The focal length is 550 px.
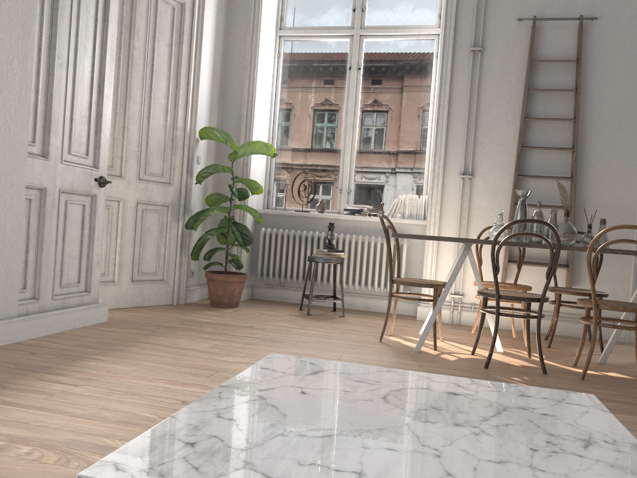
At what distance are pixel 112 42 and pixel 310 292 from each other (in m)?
2.54

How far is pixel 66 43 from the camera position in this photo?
134 inches

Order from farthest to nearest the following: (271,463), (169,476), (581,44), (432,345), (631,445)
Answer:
(581,44), (432,345), (631,445), (271,463), (169,476)

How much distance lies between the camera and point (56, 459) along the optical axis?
1.68 meters

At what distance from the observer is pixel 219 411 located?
1.05 m

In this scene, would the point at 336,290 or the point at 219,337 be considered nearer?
the point at 219,337

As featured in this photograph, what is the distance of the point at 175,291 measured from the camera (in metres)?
4.96

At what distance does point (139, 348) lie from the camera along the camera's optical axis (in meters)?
3.20

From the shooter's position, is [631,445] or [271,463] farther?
[631,445]

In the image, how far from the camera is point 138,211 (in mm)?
4635

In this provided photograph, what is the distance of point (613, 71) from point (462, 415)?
15.3ft

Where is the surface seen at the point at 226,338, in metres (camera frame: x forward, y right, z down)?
(3.67, -0.61, 0.63)

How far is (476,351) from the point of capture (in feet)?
12.7

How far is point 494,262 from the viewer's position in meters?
3.35

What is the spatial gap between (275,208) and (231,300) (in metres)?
1.28

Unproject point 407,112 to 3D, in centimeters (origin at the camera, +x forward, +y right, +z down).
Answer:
(570, 92, -136)

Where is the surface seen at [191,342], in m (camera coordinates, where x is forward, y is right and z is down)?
(3.45, -0.79, 0.62)

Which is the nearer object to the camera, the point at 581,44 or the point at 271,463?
the point at 271,463

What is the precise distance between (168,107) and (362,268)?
232 cm

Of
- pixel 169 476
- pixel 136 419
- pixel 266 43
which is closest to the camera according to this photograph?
pixel 169 476

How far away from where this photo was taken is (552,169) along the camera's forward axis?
193 inches

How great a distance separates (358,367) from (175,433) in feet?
2.15

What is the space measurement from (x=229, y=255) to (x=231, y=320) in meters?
0.94
